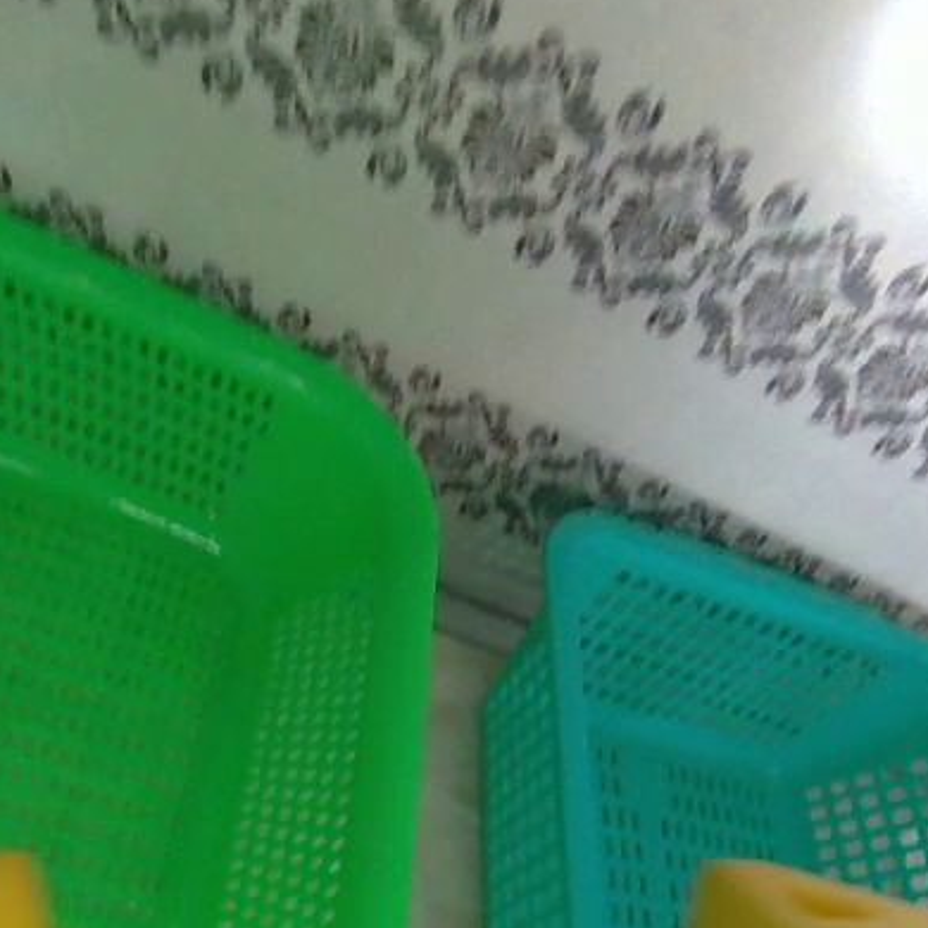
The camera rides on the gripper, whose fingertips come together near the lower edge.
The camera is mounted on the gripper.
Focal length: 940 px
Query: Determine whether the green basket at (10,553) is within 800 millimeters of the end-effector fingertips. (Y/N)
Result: Y
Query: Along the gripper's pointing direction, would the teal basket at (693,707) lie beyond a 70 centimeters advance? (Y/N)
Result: N
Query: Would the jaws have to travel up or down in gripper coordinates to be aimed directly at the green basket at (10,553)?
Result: down
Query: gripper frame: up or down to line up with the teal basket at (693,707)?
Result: down
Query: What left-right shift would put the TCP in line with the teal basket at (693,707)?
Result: 0.166 meters to the right
